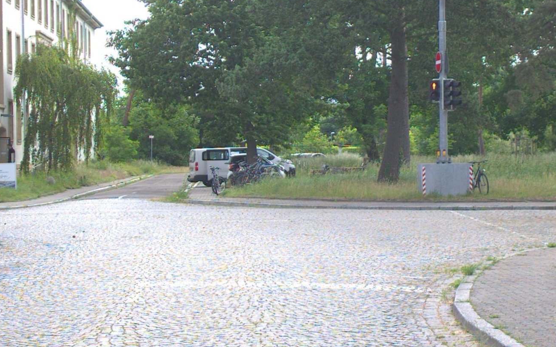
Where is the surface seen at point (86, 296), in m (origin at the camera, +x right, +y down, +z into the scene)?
(-2.03, 1.29, 15.44)

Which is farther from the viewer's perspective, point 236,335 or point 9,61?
point 9,61

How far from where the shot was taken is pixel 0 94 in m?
65.8

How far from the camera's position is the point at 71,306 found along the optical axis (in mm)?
14594

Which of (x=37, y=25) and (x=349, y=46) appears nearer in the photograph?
(x=349, y=46)

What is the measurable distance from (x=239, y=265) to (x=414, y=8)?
27.2m

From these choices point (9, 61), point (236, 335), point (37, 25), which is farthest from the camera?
point (37, 25)

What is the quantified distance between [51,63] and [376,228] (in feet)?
146

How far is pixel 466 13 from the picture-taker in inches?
1733

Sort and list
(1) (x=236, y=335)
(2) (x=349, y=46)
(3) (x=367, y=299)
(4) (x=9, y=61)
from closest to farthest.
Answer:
(1) (x=236, y=335) → (3) (x=367, y=299) → (2) (x=349, y=46) → (4) (x=9, y=61)

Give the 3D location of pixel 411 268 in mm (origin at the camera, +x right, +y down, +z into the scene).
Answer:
(1757, 1241, 19243)

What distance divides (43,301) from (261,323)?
311 centimetres

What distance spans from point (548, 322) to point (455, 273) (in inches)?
248

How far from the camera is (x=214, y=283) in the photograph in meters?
16.8

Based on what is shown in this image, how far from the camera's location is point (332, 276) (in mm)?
17791

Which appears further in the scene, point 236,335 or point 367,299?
point 367,299

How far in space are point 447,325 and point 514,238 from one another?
12162mm

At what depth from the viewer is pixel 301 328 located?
1269 cm

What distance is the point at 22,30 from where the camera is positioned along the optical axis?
7298 centimetres

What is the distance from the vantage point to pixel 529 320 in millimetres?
12539

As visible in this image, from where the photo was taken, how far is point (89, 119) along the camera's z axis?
235 feet

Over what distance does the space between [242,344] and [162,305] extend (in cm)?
294

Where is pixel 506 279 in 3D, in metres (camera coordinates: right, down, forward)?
(2.60, 1.19, 16.65)
